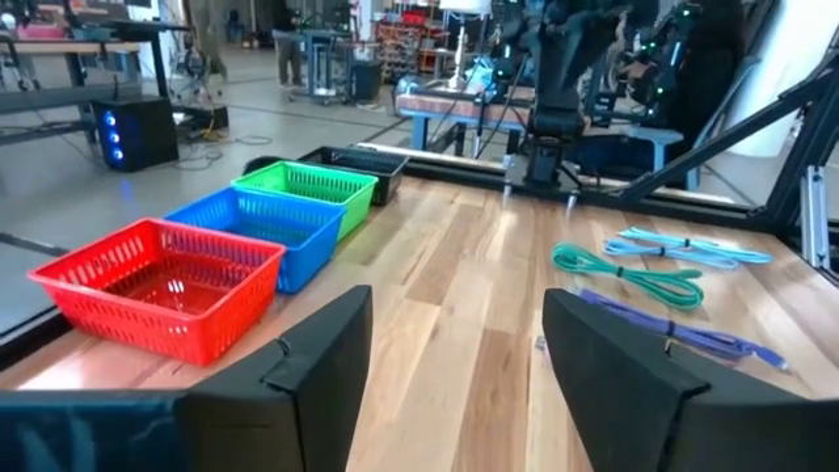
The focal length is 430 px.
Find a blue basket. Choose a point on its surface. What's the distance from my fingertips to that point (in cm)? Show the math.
Where the fingertips would meet: at (461, 314), depth ≈ 11.0 cm
Blue basket: at (295, 222), depth ≈ 49.1 cm
Forward = object depth − fingertip depth = 49.1 − 11.0 = 38.1 cm
Right of the fingertips ≈ -15.7 cm
Down from the fingertips ≈ -4.0 cm
Total distance = √(forward² + right² + down²) = √(38.1² + (-15.7)² + (-4.0)²) = 41.4 cm
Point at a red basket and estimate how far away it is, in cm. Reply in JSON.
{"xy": [164, 287], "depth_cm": 39.9}
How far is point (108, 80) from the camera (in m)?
3.505
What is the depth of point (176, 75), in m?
4.139
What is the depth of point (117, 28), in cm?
326.7
